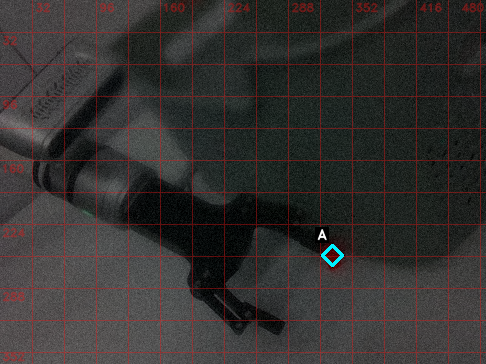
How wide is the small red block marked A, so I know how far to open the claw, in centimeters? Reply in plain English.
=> The breadth of the small red block marked A is about 1.6 centimetres.
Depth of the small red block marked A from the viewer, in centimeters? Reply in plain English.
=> The z-distance from the camera to the small red block marked A is 37.3 centimetres.
